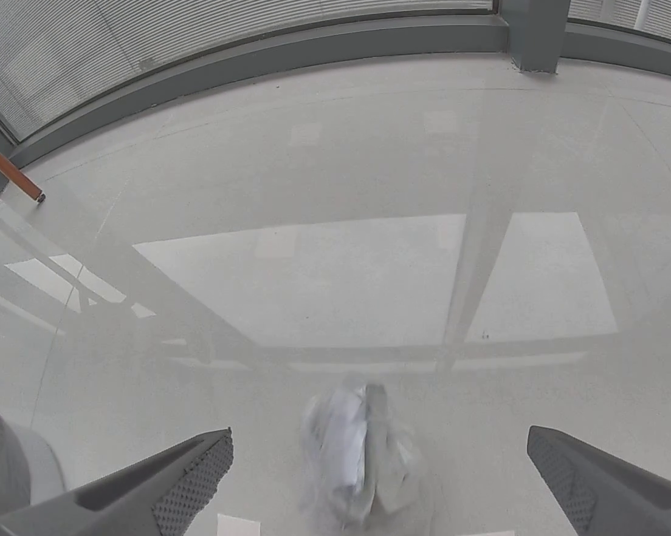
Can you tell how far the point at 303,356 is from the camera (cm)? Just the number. 24.4
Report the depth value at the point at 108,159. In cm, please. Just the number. 53.2
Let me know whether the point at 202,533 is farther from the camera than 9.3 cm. Yes.
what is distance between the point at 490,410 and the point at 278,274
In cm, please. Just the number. 21.5
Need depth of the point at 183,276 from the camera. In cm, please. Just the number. 31.8
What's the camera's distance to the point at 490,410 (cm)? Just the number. 19.2
